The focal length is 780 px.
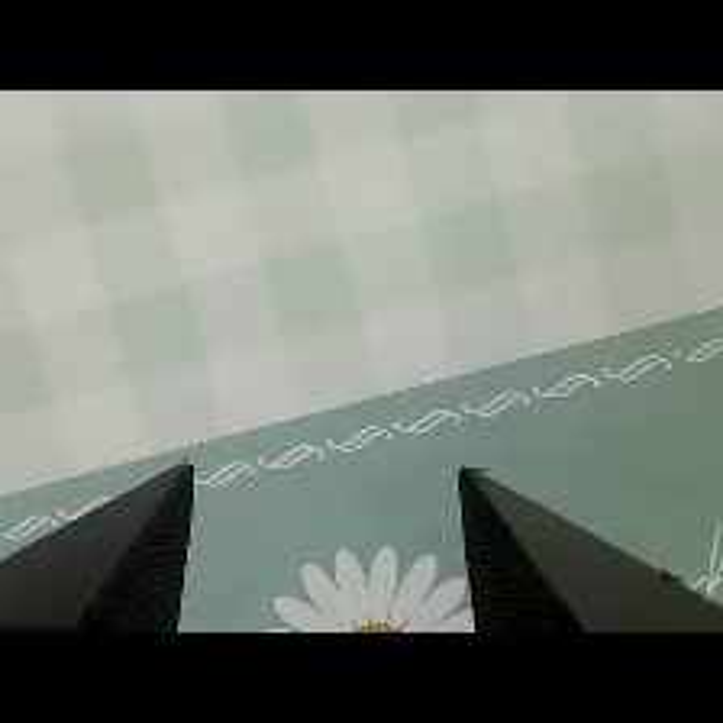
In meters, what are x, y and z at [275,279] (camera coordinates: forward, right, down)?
(0.377, -0.030, -0.046)

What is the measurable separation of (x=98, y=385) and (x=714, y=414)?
30.4cm

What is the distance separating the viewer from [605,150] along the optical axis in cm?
36.7

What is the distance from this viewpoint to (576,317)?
1.236ft

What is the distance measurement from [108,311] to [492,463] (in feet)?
0.667

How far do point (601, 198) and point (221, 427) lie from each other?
0.215m

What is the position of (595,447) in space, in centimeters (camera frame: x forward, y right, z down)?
(38.3, 12.8, 3.6)

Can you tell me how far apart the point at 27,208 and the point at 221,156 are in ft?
0.320

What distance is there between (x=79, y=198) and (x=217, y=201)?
67 mm

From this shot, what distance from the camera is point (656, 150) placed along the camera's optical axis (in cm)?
36.7

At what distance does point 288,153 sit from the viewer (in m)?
0.370

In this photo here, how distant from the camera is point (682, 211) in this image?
370 millimetres

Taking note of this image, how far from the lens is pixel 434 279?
0.376m

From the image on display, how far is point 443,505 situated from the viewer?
387mm

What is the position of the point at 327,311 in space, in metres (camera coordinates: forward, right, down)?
(0.378, -0.005, -0.031)

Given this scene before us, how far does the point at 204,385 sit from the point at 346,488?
0.087 metres

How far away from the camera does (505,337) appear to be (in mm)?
378

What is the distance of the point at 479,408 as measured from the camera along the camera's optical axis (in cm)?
38.2
